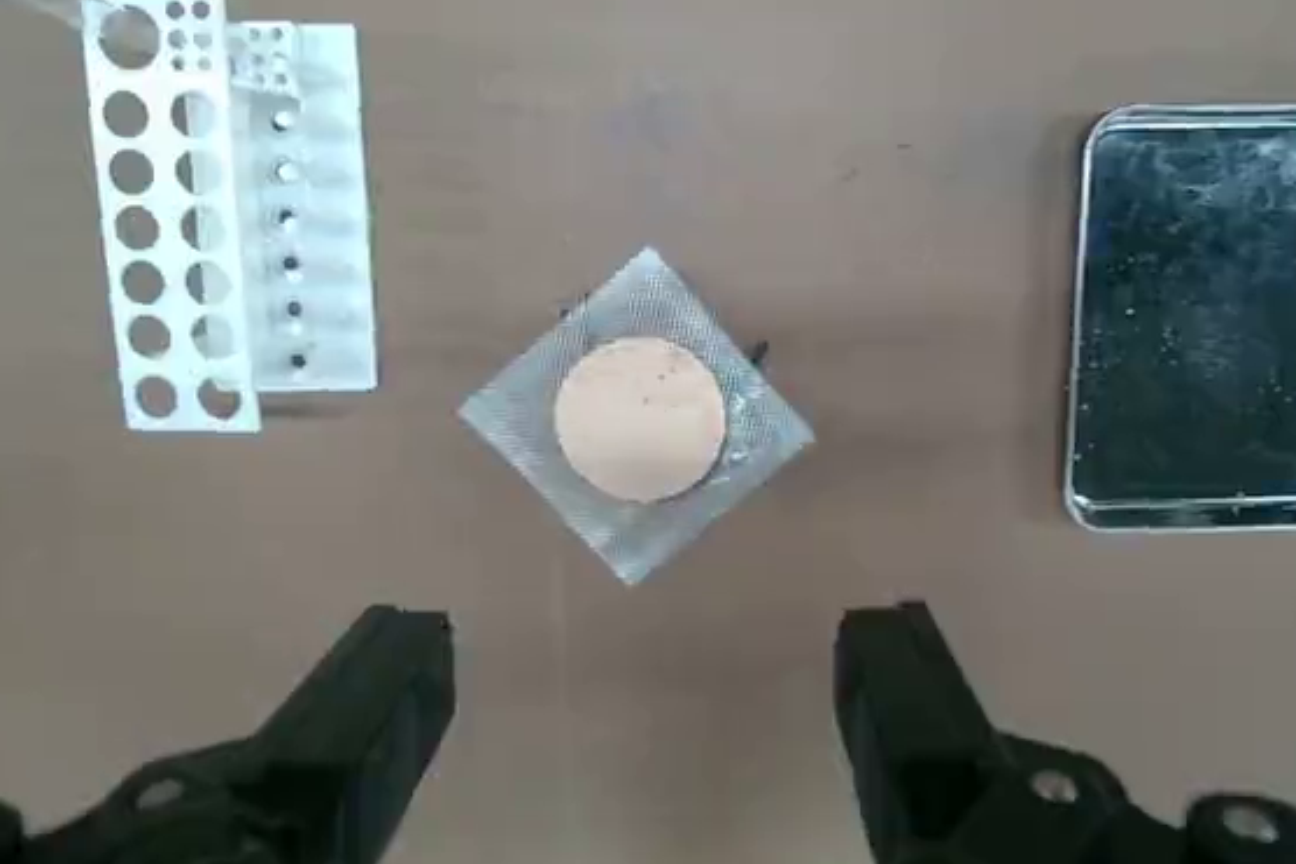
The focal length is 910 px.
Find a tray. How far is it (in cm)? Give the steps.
Position in the image: (1248, 231)
Edge pixels: (1235, 527), (1257, 108)
Size in the image = √((1257 − 1235)² + (527 − 108)²) = 420 px
Actual size ≈ 26.4 cm
Depth = focal length × actual size ÷ size in the image = 910 × 26.4 ÷ 420 = 57.2 cm
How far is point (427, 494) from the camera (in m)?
0.579
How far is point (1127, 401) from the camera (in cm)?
57.1
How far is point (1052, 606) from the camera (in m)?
0.597
